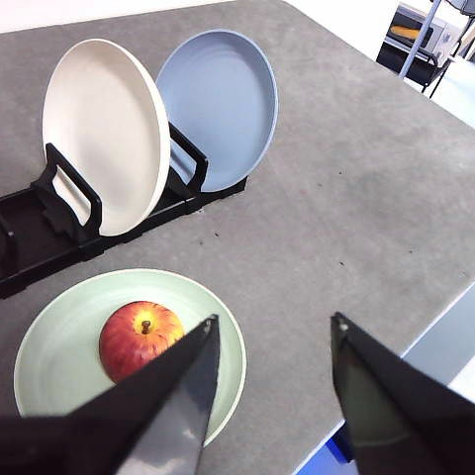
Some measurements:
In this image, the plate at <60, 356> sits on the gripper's left.
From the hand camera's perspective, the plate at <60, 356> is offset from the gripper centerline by 17.6 cm down.
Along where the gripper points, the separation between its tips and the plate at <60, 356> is 23.5 cm.
